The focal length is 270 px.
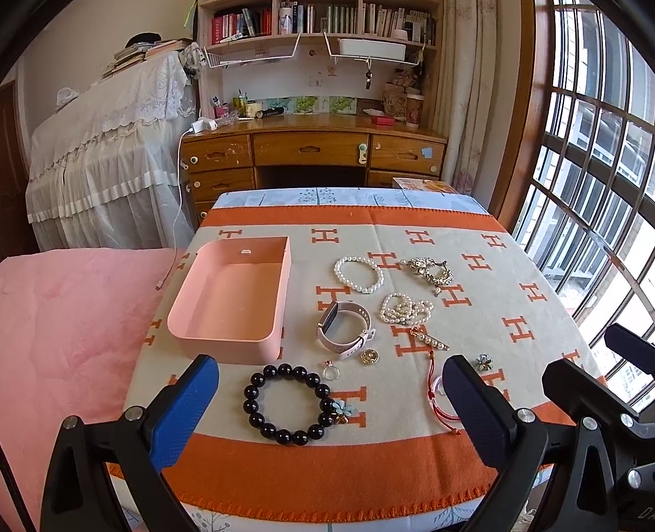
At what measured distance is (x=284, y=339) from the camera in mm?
298

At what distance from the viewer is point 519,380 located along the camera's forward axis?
24.1cm

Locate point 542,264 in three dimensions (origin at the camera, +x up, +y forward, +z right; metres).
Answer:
(0.020, 0.725, 0.767)

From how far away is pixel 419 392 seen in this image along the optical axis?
24.5 centimetres

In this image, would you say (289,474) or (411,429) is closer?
(289,474)

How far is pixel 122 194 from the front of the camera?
1.013 m

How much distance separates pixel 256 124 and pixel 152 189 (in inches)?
22.47

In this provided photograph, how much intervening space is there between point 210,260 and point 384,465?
35.0 cm

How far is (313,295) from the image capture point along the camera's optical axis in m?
0.352

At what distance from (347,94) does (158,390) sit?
5.277ft

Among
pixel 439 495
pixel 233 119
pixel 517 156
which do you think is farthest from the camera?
pixel 233 119

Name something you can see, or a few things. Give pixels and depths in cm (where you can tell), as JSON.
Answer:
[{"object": "desk", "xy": [311, 148], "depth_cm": 104.4}, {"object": "pink tray", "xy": [228, 335]}, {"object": "table", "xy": [415, 500], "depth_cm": 15.6}]

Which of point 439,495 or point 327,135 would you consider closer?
point 439,495

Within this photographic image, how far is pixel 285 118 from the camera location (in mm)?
1220

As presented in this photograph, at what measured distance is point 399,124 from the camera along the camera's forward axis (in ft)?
3.738

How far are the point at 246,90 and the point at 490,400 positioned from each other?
1718 millimetres

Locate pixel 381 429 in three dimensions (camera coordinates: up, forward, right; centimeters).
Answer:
(-15.4, 21.5, 5.2)

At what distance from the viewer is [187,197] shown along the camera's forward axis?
1.201 metres
